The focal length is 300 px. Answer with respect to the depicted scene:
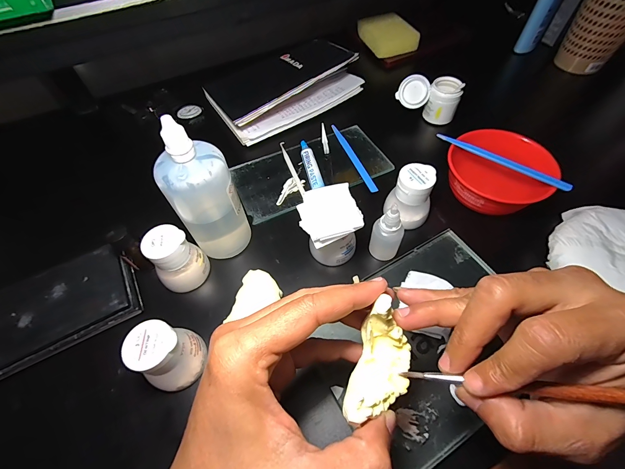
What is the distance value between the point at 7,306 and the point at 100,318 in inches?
3.61

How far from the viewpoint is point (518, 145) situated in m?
0.347

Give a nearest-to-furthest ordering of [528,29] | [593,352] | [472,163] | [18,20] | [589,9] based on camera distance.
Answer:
[593,352], [18,20], [472,163], [589,9], [528,29]

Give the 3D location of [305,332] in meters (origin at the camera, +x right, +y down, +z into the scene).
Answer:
(-0.004, 0.048, 0.146)

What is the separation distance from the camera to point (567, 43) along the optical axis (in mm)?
484

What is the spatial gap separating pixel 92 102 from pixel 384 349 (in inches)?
22.72

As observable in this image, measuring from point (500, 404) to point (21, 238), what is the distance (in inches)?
28.56

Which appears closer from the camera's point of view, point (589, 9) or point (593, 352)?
point (593, 352)

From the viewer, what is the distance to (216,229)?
0.971ft

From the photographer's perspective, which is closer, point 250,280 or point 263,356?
point 263,356

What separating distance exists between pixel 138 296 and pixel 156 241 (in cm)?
7.1

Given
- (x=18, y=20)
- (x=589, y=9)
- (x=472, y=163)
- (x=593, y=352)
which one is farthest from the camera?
(x=589, y=9)

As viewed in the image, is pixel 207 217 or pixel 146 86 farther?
pixel 146 86

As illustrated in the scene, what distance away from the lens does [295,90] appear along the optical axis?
41.8 centimetres

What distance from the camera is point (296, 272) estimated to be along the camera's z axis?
333 millimetres

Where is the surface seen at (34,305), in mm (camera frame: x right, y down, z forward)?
(-266, 67, 285)

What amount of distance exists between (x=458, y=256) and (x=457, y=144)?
0.129 m

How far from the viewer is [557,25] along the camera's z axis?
521mm

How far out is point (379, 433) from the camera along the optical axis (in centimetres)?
13.8

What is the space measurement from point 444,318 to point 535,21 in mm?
602

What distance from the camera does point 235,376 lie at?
0.133m

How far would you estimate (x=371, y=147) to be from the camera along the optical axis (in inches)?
16.47

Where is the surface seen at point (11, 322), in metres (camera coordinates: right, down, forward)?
(-0.279, 0.081, 0.276)
